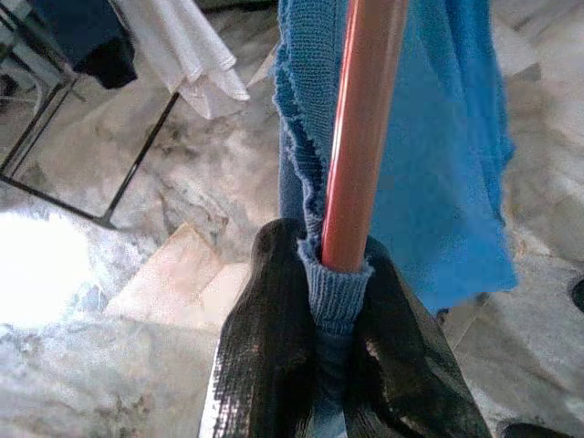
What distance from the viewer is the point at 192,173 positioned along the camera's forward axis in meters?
1.073

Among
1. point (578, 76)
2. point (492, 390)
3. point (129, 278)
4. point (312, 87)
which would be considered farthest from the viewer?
point (129, 278)

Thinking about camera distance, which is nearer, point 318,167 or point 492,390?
point 318,167

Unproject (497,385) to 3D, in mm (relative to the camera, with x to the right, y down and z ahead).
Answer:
(346, 279, 605)

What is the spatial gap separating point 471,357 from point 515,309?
11.5cm

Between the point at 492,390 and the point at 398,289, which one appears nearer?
the point at 398,289

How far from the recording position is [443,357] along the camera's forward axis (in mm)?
58

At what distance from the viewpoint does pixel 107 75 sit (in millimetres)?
548

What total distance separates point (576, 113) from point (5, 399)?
5.157 ft

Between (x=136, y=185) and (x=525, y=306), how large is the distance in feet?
3.508

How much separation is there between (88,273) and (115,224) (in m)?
0.161

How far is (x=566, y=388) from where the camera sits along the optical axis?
0.572 meters

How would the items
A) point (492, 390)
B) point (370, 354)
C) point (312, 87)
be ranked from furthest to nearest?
point (492, 390) → point (312, 87) → point (370, 354)

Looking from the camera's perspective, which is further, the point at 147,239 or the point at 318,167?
the point at 147,239

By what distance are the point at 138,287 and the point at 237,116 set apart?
56.6cm

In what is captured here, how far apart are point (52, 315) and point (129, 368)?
14.09 inches

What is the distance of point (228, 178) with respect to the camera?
1.011 metres

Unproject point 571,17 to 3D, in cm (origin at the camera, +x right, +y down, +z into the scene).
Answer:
(66.5, -47.9, 85.6)

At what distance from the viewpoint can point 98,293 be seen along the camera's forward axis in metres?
1.020

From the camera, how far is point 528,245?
0.677 meters

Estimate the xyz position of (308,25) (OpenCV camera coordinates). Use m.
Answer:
(0.004, -0.042, 0.078)

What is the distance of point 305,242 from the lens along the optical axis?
0.069m

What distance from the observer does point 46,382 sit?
3.139 ft
